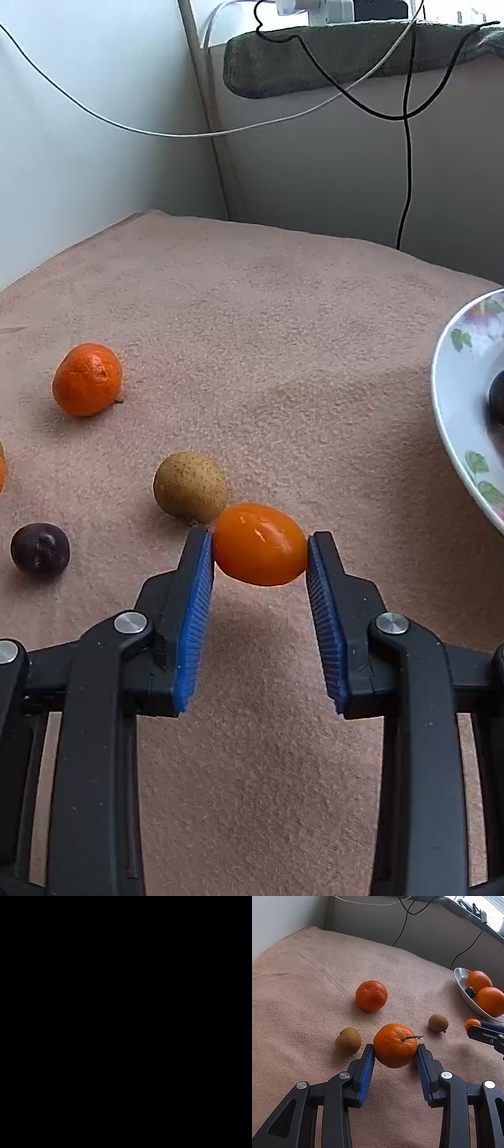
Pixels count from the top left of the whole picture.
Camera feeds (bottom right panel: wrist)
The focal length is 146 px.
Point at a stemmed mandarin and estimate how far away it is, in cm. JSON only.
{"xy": [395, 1048], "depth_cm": 10.3}
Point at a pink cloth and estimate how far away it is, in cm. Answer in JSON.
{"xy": [291, 995], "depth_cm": 15.8}
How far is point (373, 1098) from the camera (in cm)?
11.7
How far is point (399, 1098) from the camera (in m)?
0.12
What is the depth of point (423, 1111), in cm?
12.1
